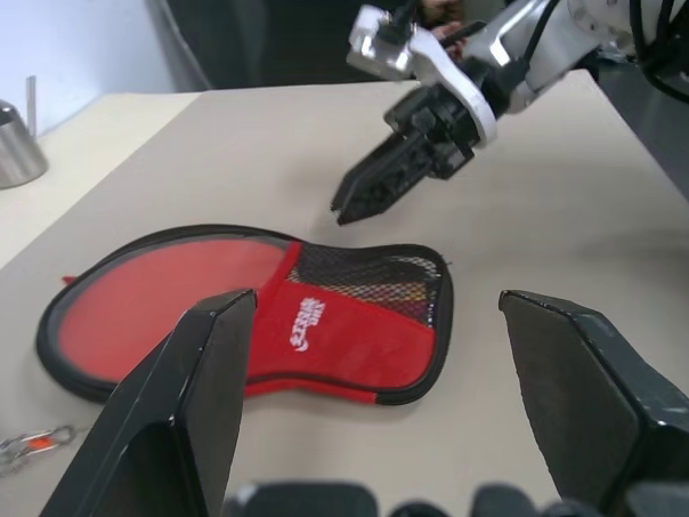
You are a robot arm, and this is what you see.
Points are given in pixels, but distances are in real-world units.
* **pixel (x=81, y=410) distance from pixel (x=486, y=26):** 37.7 centimetres
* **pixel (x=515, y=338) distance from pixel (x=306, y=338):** 19.8 centimetres
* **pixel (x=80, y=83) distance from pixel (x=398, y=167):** 76.4 centimetres
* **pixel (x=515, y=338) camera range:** 9.8 centimetres
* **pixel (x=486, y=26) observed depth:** 32.6 centimetres
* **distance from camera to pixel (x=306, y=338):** 28.3 centimetres
